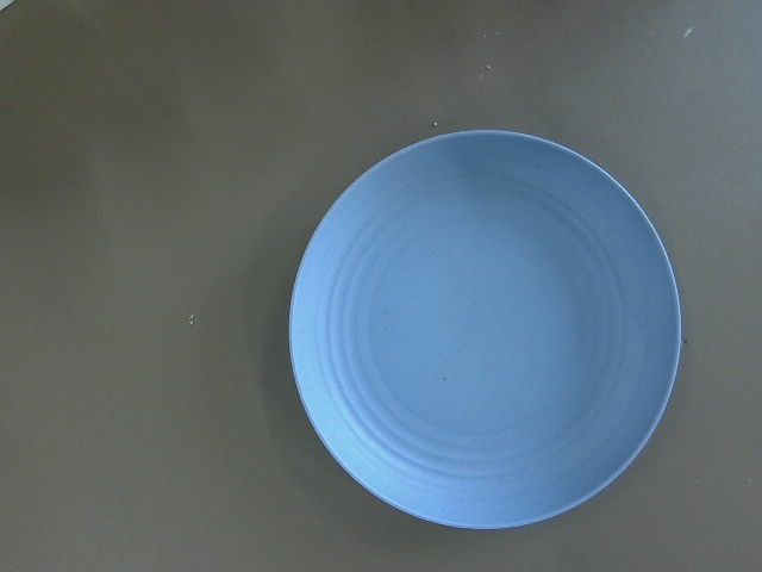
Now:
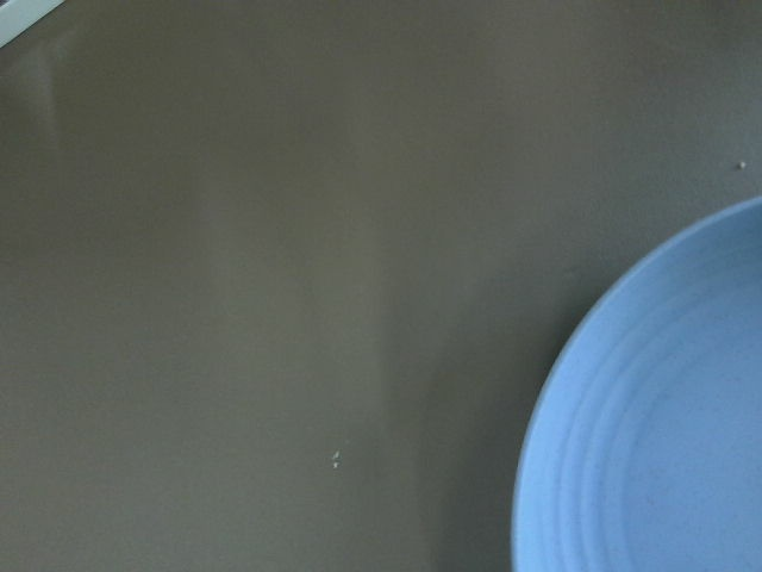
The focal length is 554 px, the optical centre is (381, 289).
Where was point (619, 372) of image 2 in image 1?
[362, 252]
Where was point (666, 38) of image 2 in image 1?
[389, 47]
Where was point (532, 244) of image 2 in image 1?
[311, 178]
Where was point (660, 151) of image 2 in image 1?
[387, 118]
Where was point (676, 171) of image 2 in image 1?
[398, 130]
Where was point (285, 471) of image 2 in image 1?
[160, 329]
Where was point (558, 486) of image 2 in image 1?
[328, 321]
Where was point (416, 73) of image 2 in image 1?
[232, 70]
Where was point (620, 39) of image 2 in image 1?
[361, 48]
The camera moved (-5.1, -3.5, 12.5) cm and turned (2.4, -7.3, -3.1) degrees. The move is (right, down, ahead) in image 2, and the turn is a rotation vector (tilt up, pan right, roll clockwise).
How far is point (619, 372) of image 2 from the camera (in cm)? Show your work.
In image 1: (362, 252)
Lens distortion: small
With the camera's turn undone = (362, 252) rotated by (-2.4, 7.3, 3.1) degrees = (434, 276)
Parallax in x = 434 - 619 = -185 px
Pixels from centre = 434 - 381 = 53 px
Depth = (focal length * move right - pixels from centre * move ahead) / parallax = (554 * (-5.1) - 53 * 12.5) / (-185) = (-2825.4 - 662.5) / (-185) = -3487.9 / (-185) = 18.9 cm
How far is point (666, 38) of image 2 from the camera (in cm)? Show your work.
In image 1: (389, 47)
Lens distortion: small
With the camera's turn undone = (389, 47) rotated by (-2.4, 7.3, 3.1) degrees = (472, 74)
Parallax in x = 472 - 666 = -194 px
Pixels from centre = 472 - 381 = 91 px
Depth = (focal length * move right - pixels from centre * move ahead) / parallax = (554 * (-5.1) - 91 * 12.5) / (-194) = (-2825.4 - 1137.5) / (-194) = -3962.9 / (-194) = 20.4 cm
